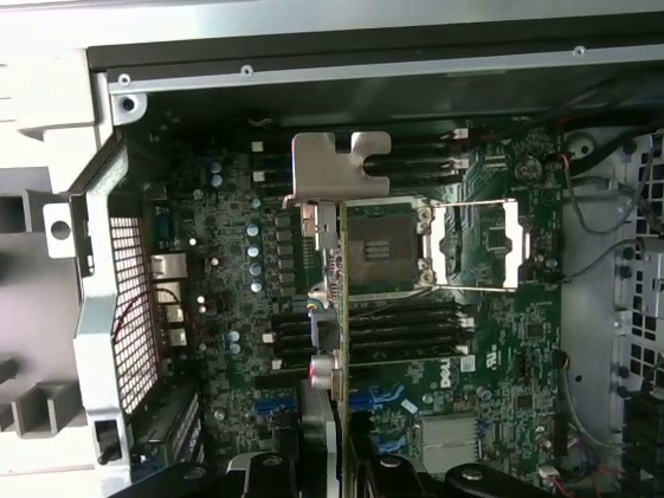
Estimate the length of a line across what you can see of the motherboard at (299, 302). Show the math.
Actual span ≈ 30.7 cm
Opposite edges: (156, 304), (560, 300)
Apparent span = sqrt((560 - 156)^2 + (304 - 300)^2) = 404 px
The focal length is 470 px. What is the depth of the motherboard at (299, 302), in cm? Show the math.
Distance = focal length * actual span / apparent span = 470 * 30.7 / 404 = 35.7 cm
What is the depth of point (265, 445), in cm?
37.1
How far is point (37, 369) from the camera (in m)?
0.37
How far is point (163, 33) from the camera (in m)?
0.34
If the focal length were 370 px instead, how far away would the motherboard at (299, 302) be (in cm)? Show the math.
Distance = focal length * actual span / apparent span = 370 * 30.7 / 404 = 28.1 cm
